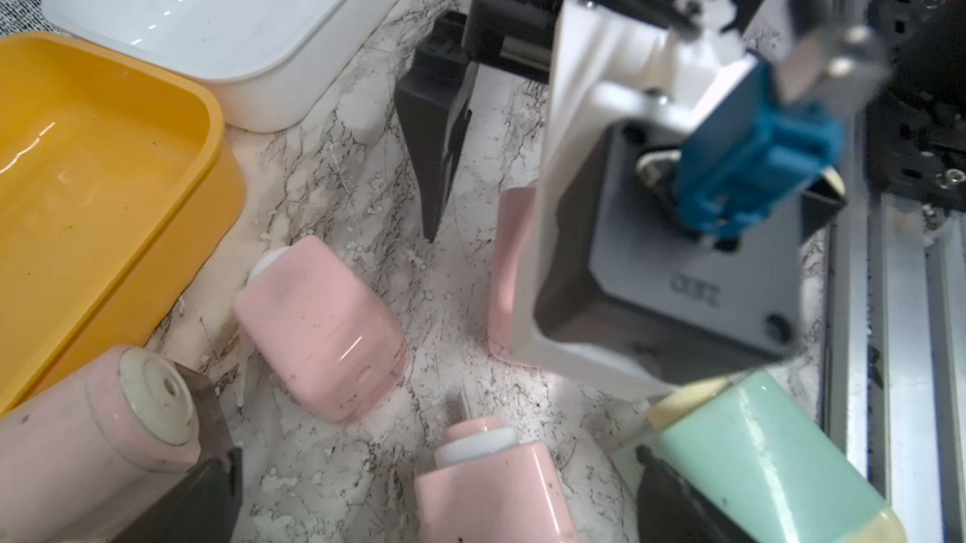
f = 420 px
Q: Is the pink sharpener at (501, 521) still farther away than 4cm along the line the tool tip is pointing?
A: no
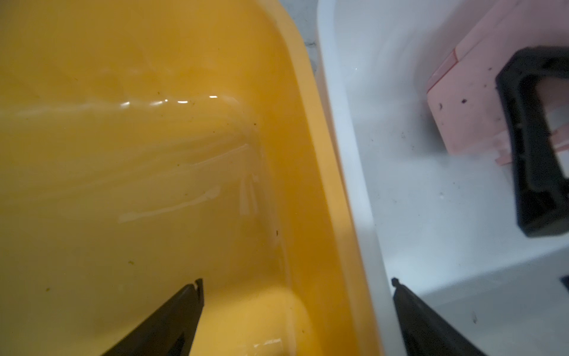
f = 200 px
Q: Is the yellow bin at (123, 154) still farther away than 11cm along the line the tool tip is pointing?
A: no
